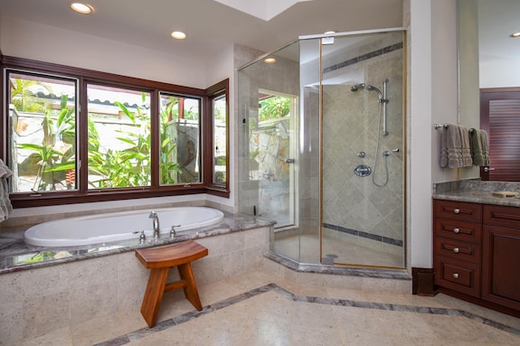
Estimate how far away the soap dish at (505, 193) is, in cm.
210.4
